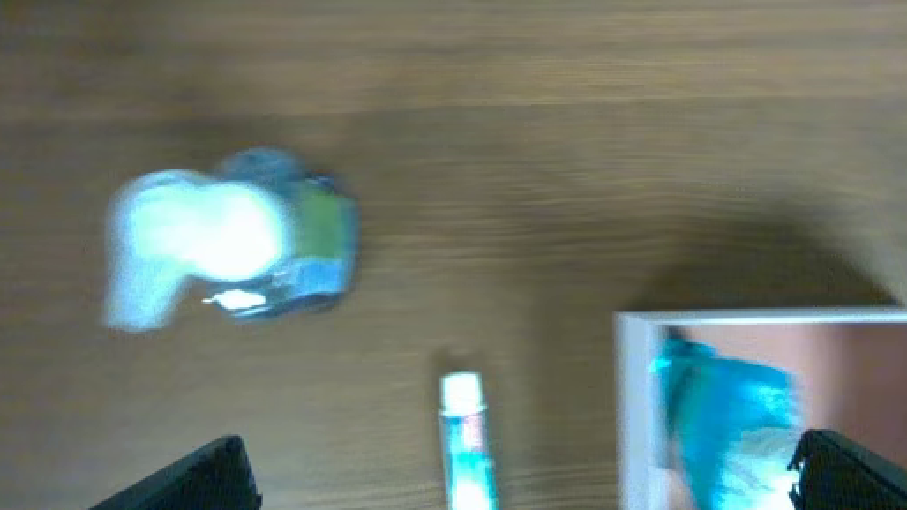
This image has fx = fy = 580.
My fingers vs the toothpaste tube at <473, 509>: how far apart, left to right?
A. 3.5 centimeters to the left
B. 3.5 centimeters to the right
A.

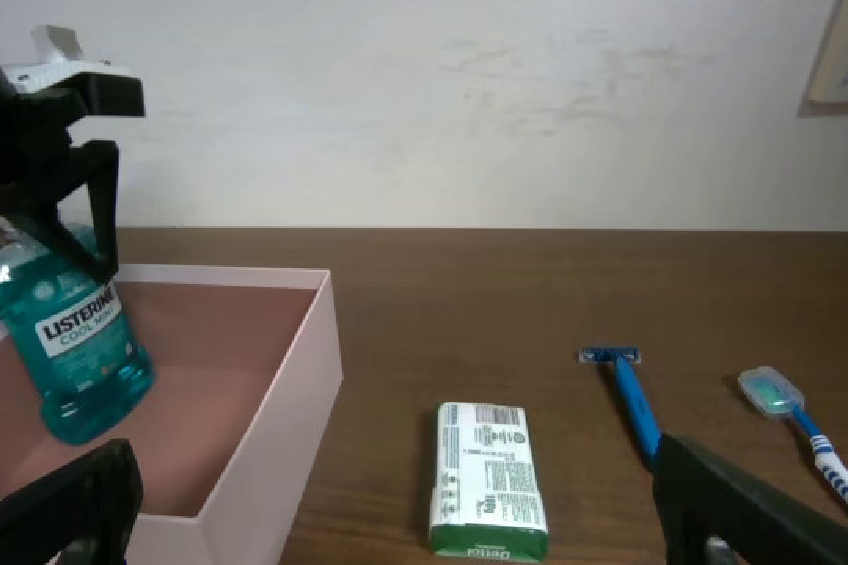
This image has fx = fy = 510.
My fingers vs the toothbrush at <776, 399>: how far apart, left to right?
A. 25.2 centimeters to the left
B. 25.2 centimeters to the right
B.

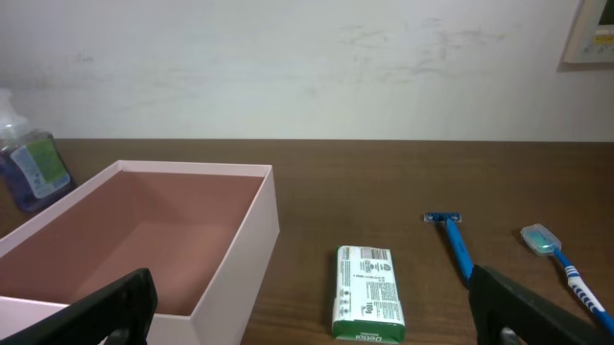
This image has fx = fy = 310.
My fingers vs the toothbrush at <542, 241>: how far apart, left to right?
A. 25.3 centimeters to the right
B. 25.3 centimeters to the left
A.

